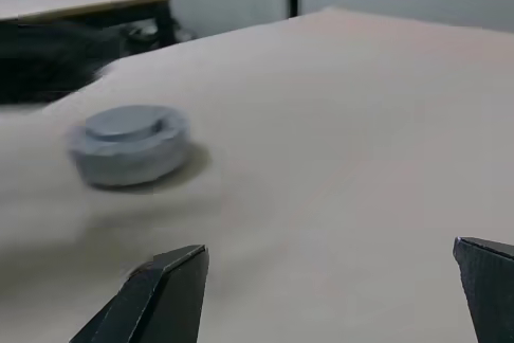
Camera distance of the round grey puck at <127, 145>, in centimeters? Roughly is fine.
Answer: 29 centimeters
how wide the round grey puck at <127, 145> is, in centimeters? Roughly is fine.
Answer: 9 centimeters
